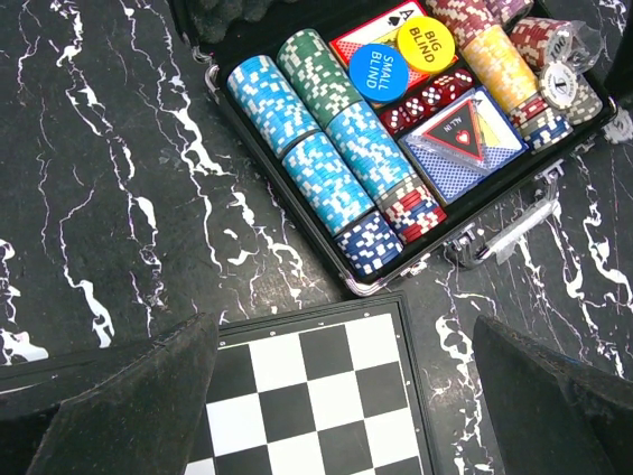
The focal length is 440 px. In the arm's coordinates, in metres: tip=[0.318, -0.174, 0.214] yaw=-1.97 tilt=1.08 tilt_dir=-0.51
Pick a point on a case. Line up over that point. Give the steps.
Case: at (248, 39)
Spot straight below the gripper: (296, 342)
Error right in the image: about -0.045 m
Error up in the image: about 0.221 m
Image right, in the arm's axes = (cos(yaw), sin(yaw)) = (cos(-1.97), sin(-1.97)) = (-0.389, -0.921)
Image up, in the arm's axes = (-sin(yaw), cos(yaw)) = (0.921, -0.389)
Move = error right * image right + error up * image up = -0.045 * (-0.389, -0.921) + 0.221 * (0.921, -0.389) = (0.221, -0.045) m
New position = tip + move = (0.318, -0.174) + (0.221, -0.045) = (0.539, -0.219) m
Distance to move = sqrt(0.221^2 + (-0.045)^2) = 0.226 m
Lined up to begin with (within 0.02 m)? 0.226 >= 0.02, so no
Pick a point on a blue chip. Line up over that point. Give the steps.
Blue chip: at (376, 66)
Spot straight below the gripper: (296, 342)
Error right in the image: about 0.056 m
Error up in the image: about 0.218 m
Image right, in the arm's axes = (cos(yaw), sin(yaw)) = (cos(-1.97), sin(-1.97)) = (-0.389, -0.921)
Image up, in the arm's axes = (-sin(yaw), cos(yaw)) = (0.921, -0.389)
Move = error right * image right + error up * image up = 0.056 * (-0.389, -0.921) + 0.218 * (0.921, -0.389) = (0.179, -0.136) m
New position = tip + move = (0.318, -0.174) + (0.179, -0.136) = (0.497, -0.310) m
Distance to move = sqrt(0.179^2 + (-0.136)^2) = 0.225 m
Lined up to begin with (within 0.02 m)? 0.225 >= 0.02, so no
